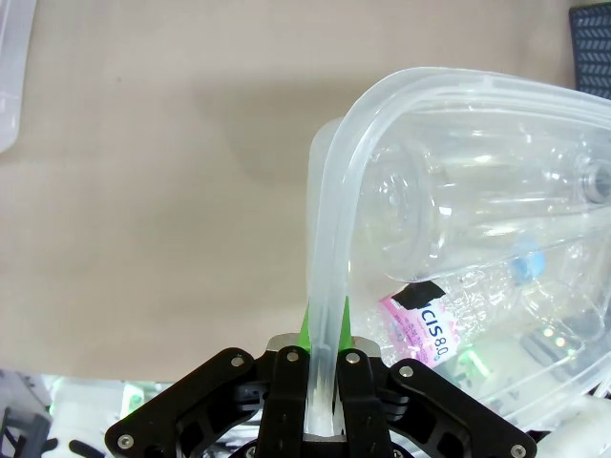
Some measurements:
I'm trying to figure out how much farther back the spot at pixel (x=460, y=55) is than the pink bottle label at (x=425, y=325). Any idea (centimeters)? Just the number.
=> 11.7
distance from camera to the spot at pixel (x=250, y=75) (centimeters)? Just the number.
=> 28.2
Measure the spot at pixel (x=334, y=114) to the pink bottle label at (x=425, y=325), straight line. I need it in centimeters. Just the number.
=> 20.8
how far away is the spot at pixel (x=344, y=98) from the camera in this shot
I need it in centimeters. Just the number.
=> 30.8
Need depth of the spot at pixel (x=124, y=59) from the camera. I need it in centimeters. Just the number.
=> 24.9
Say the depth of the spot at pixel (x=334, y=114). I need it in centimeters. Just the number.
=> 31.1
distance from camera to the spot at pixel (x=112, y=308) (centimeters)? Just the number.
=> 32.7
